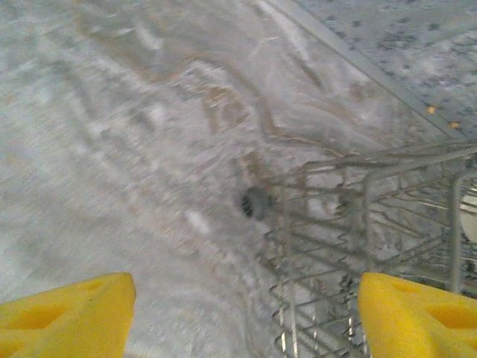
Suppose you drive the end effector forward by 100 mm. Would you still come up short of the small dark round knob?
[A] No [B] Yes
B
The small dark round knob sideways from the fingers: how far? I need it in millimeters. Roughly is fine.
Right: 12 mm
